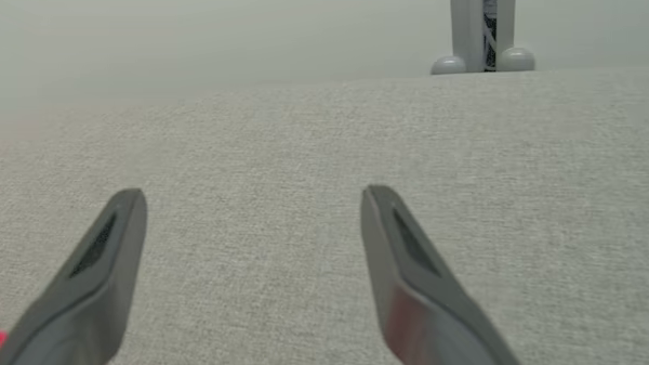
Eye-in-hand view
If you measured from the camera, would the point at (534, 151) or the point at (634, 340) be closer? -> the point at (634, 340)
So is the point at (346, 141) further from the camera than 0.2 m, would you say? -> yep
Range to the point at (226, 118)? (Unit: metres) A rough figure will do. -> around 0.35 m
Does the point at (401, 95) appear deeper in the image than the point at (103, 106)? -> nope
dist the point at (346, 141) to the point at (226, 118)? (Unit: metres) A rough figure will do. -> around 0.09 m
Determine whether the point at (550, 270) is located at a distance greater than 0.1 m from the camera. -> yep
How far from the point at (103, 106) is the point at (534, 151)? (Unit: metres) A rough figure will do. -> around 0.32 m
